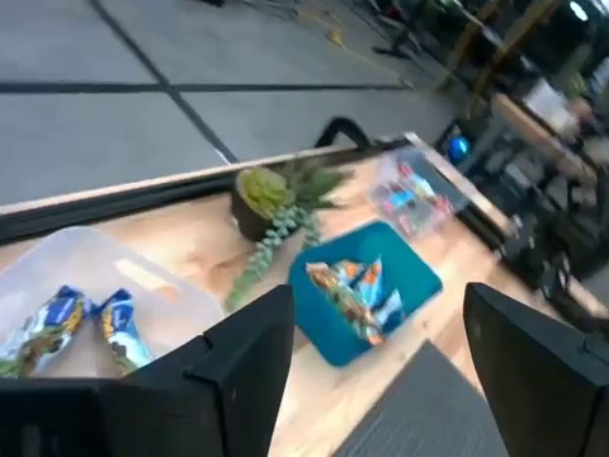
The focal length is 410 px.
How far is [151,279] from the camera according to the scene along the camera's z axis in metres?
0.422

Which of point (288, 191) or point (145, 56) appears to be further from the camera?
point (145, 56)

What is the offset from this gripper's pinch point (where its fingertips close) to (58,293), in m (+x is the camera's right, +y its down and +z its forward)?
(-0.213, 0.031, 0.233)

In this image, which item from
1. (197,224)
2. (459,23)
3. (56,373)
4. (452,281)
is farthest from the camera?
(459,23)

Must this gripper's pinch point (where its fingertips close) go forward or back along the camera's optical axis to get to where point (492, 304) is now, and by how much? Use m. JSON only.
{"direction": "back", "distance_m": 0.021}

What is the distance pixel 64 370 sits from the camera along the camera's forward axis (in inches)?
13.15

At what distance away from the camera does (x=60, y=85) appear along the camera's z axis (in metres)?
1.888

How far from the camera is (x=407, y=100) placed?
12.971ft

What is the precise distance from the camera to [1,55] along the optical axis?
1862 mm

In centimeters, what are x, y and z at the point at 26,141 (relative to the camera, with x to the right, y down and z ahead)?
(-100.7, -31.6, 159.4)

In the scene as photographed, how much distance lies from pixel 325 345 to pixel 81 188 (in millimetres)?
1404

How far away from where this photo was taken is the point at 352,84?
354.3cm

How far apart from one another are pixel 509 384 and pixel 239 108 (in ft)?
8.172

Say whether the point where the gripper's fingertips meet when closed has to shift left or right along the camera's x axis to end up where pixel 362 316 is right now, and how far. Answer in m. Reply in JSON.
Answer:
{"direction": "right", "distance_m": 0.038}

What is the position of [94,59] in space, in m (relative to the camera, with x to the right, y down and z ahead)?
(-1.029, -0.836, 2.133)

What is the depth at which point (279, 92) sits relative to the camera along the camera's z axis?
9.241 feet

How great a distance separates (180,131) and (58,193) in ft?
2.271

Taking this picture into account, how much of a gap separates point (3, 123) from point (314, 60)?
2.486m

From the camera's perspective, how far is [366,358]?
0.469 m

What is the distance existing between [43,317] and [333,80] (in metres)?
3.372

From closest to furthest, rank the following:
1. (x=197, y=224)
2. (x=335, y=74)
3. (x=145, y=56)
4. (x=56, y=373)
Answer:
(x=56, y=373)
(x=197, y=224)
(x=145, y=56)
(x=335, y=74)

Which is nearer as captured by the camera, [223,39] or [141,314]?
[141,314]

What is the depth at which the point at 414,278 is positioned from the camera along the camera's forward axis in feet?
1.776

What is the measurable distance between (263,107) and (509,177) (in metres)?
2.070

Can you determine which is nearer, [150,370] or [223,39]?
[150,370]

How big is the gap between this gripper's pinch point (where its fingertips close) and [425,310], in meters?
0.501

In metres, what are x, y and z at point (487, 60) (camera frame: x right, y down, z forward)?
(1.871, -1.717, 4.019)
